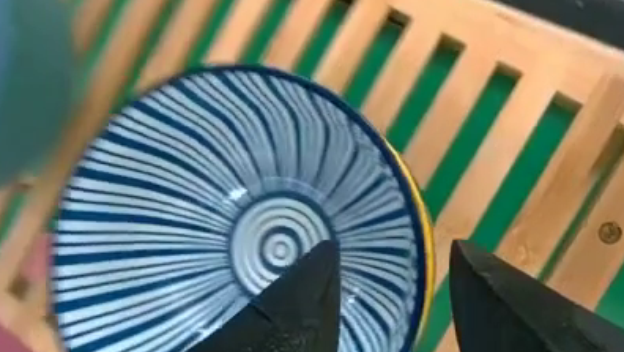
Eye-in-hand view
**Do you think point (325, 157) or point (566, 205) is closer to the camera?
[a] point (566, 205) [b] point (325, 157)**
b

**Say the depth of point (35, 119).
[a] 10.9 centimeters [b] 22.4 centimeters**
b

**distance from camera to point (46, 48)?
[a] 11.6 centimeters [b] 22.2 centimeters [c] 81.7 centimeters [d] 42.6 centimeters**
b

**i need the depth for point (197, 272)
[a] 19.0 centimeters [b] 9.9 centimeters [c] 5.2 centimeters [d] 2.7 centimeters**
a

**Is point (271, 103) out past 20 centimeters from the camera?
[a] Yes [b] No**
b

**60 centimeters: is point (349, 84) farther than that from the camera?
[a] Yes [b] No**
b

